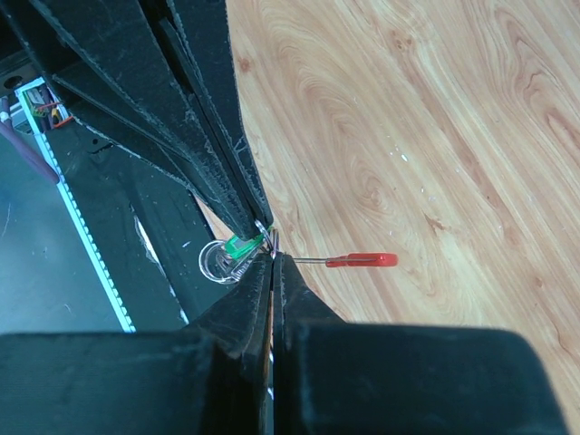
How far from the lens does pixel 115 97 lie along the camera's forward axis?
114 millimetres

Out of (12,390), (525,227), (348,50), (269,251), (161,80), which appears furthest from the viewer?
(348,50)

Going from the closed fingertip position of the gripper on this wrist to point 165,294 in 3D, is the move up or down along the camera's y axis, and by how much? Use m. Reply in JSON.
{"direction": "down", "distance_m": 0.063}

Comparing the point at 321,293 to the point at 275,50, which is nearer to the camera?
the point at 321,293

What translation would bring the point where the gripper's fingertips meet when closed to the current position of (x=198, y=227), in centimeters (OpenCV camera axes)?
(-8.3, -0.7, 25.9)

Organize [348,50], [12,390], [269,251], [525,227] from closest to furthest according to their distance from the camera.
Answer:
[12,390], [269,251], [525,227], [348,50]

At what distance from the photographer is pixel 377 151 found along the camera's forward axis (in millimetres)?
405

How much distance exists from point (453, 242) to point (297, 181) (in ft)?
0.55

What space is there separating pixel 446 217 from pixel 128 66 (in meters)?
0.37

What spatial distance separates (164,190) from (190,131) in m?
0.33

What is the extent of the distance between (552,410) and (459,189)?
0.40 metres

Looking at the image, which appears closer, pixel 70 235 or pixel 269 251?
pixel 269 251

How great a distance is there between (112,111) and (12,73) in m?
0.04

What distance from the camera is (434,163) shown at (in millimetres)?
401

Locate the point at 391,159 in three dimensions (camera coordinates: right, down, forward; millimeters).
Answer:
(103, -60, 404)

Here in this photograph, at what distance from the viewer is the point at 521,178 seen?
0.40 metres

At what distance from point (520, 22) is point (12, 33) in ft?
1.51

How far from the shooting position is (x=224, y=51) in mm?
98

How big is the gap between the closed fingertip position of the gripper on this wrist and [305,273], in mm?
255

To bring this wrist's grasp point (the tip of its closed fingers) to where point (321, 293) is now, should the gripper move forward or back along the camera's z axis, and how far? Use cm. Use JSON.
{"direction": "forward", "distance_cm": 24.7}

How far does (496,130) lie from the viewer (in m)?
0.40

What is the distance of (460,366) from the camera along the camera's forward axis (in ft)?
0.11

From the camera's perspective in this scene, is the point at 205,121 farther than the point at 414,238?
No

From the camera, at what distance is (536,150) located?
1.301 ft

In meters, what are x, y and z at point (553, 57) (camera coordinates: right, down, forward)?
(0.267, -0.163, 0.404)

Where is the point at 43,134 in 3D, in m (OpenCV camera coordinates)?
(-0.281, -0.094, 0.426)

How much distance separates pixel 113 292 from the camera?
0.41 m
